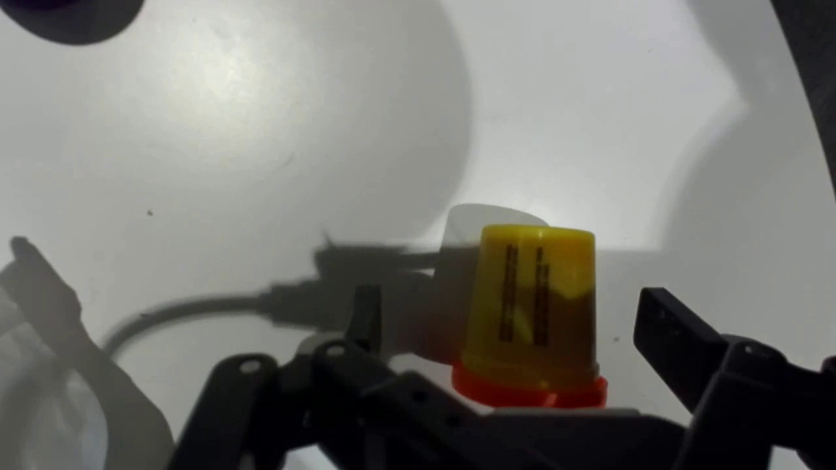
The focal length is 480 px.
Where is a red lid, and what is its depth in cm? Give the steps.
Position in the image: (494, 395)
Edges: (452, 381), (605, 398)
Apparent span = √((605 − 452)² + (398 − 381)²) = 154 px
Real span ≈ 4.7 cm
Depth = focal length × real span ÷ apparent span = 480 × 4.7 ÷ 154 = 14.6 cm
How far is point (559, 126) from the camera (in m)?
0.181
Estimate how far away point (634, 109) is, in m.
0.184
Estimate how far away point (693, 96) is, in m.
0.186
